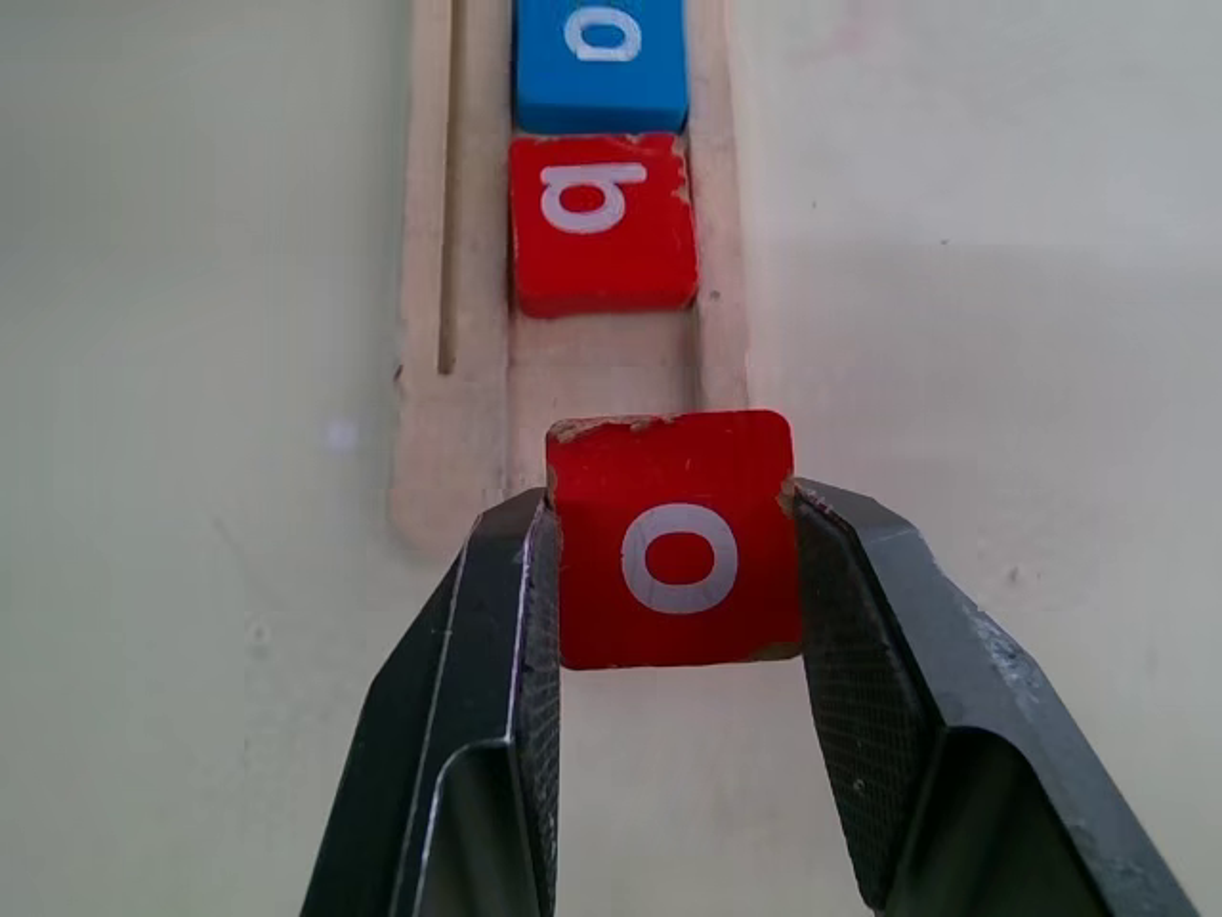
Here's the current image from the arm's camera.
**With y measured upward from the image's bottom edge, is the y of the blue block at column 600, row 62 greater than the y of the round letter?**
yes

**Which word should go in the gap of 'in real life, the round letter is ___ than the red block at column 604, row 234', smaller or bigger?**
smaller

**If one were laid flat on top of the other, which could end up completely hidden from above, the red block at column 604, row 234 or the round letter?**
the round letter

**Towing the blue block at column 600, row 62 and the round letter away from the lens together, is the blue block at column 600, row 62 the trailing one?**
no

